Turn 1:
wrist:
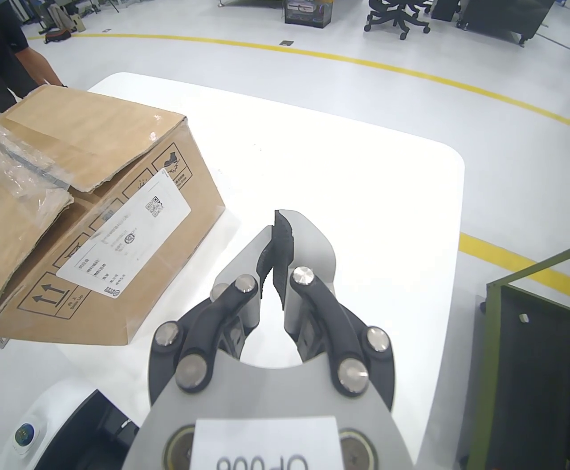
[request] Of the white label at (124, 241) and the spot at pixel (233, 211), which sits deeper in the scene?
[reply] the spot at pixel (233, 211)
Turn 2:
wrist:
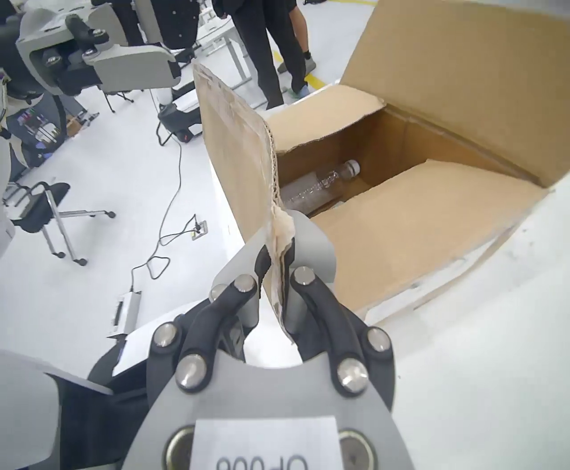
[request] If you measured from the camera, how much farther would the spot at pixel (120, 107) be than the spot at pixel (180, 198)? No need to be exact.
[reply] 1.76 meters
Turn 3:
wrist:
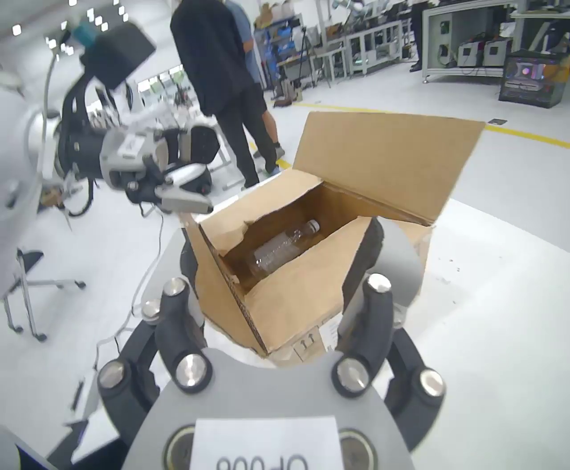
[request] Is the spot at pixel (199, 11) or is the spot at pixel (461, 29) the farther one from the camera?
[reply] the spot at pixel (461, 29)
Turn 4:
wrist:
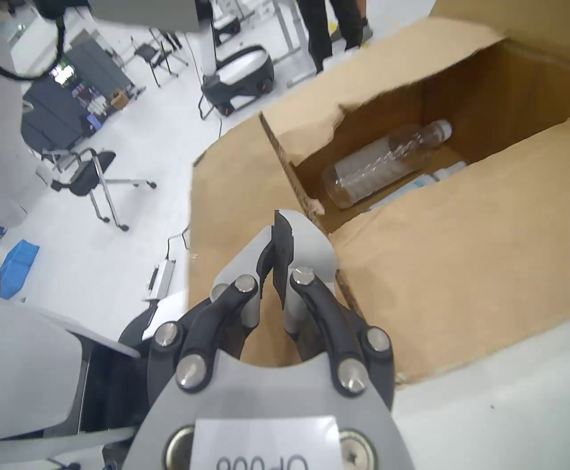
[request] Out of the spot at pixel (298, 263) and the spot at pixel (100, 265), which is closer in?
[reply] the spot at pixel (298, 263)
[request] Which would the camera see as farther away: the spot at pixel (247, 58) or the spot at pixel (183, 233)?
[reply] the spot at pixel (247, 58)
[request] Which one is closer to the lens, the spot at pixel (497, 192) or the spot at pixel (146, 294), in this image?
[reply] the spot at pixel (497, 192)
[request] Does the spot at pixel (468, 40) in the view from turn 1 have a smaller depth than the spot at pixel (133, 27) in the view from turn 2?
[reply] no
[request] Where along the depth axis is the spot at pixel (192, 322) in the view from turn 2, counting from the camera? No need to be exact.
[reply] 0.07 meters
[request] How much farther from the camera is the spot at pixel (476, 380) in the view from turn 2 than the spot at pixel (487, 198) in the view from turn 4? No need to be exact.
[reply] 0.09 meters
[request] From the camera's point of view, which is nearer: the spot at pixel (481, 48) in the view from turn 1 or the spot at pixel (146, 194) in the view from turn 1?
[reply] the spot at pixel (146, 194) in the view from turn 1
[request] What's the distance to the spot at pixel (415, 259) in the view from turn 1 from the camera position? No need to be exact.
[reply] 0.29 meters
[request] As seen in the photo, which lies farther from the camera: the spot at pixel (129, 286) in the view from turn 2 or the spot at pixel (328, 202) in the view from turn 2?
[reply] the spot at pixel (129, 286) in the view from turn 2
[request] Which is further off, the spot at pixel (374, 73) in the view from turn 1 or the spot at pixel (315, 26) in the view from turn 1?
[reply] the spot at pixel (315, 26) in the view from turn 1
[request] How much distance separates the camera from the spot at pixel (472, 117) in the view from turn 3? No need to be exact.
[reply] 1.81 meters
